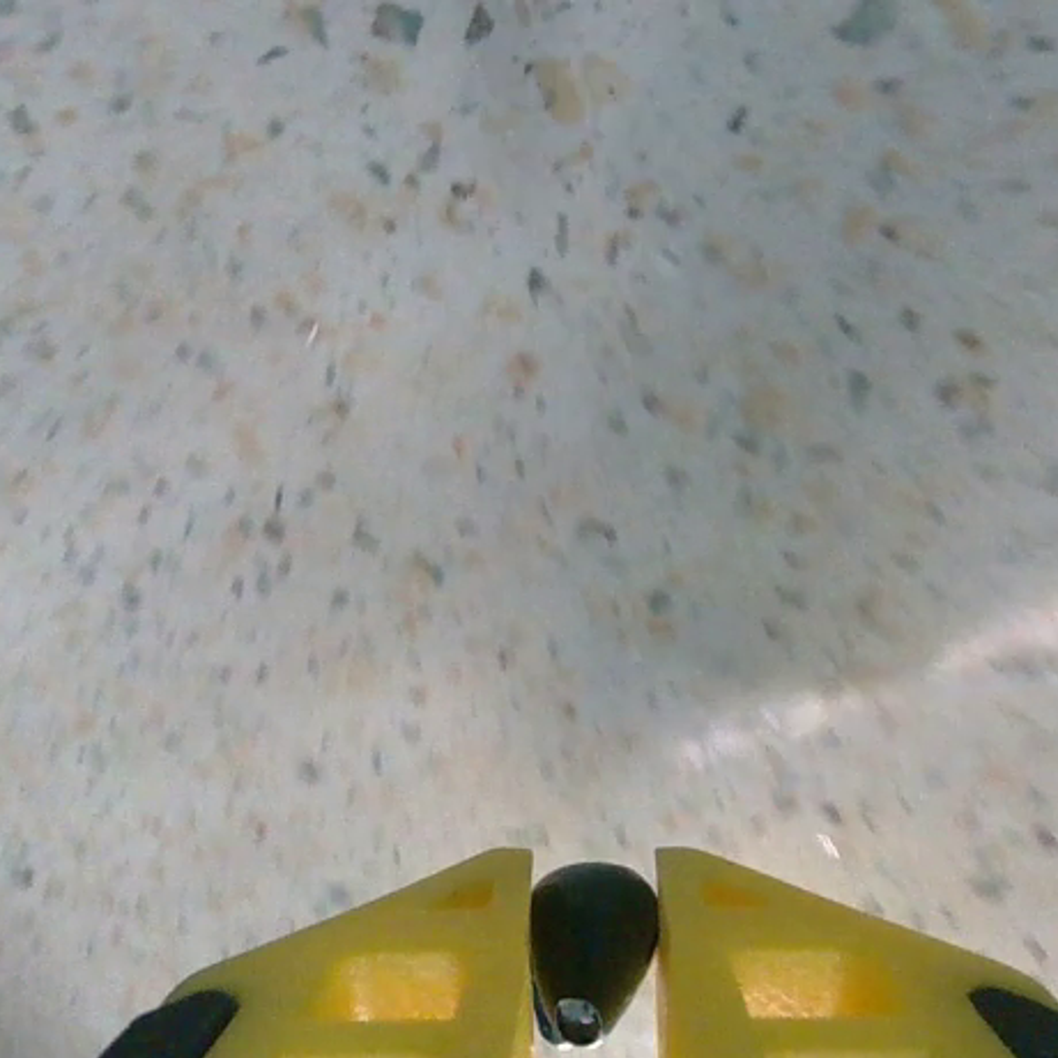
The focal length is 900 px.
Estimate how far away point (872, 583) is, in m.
0.094
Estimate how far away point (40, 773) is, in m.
0.152
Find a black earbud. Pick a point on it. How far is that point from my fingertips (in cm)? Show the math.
Where the fingertips would meet: at (596, 895), depth ≈ 9.3 cm
Black earbud: at (596, 918), depth ≈ 8.5 cm
Ahead = object depth − fingertip depth = 8.5 − 9.3 = -0.8 cm
Right of the fingertips ≈ 0.0 cm
Down from the fingertips ≈ -0.1 cm
Straight-line distance = √(ahead² + right² + down²) = √((-0.8)² + 0.0² + (-0.1)²) = 0.8 cm
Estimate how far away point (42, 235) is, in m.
0.100
